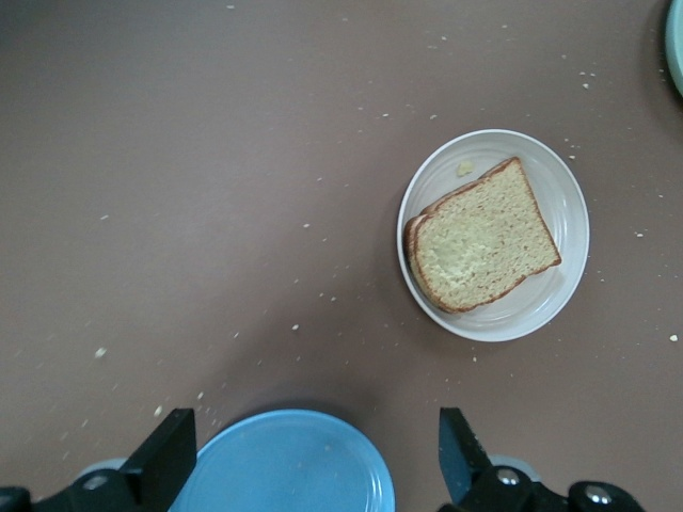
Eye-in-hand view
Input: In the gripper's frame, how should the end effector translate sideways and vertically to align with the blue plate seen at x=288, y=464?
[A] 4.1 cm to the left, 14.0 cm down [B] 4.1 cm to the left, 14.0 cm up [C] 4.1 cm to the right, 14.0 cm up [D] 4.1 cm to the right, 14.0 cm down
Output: [A] 4.1 cm to the left, 14.0 cm down
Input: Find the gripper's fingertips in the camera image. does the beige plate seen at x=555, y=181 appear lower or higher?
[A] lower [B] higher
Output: [B] higher
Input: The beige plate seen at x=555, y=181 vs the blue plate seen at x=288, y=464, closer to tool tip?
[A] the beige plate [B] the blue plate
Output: [B] the blue plate
